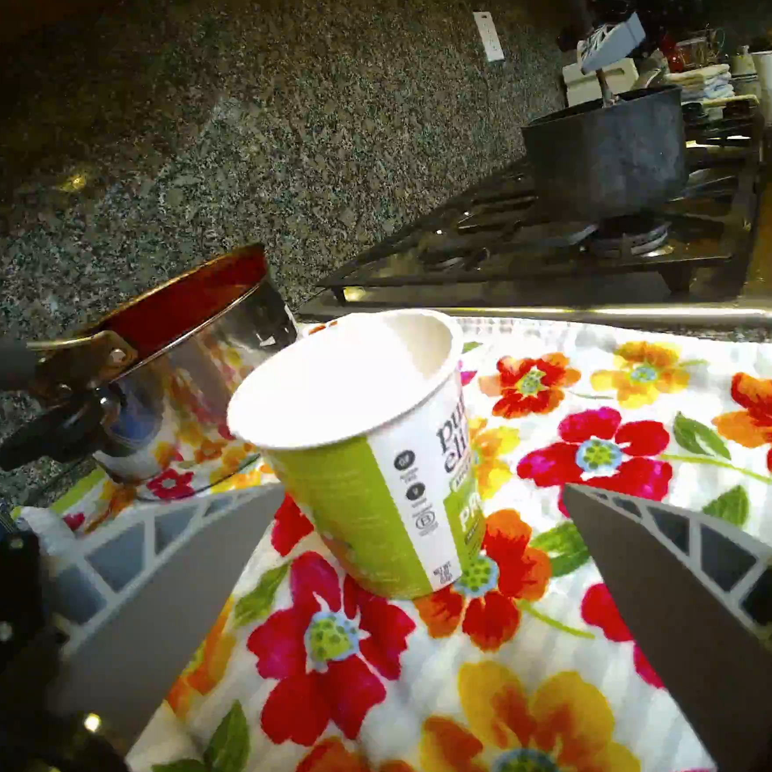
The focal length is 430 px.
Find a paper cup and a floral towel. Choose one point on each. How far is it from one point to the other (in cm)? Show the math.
Paper cup: pixel (349, 389), depth ≈ 18.9 cm
Floral towel: pixel (506, 689), depth ≈ 12.8 cm
Difference in the image plane ≈ 11.2 cm
Depth difference = 18.9 − 12.8 = 6.1 cm
Straight-line distance = √(difference in the image plane² + depth difference²) = √(11.2² + 6.1²) = 12.8 cm
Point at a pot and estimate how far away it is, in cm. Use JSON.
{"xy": [134, 392], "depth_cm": 23.8}
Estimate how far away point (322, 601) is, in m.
0.179
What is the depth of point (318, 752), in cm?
12.6
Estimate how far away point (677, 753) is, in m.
0.093
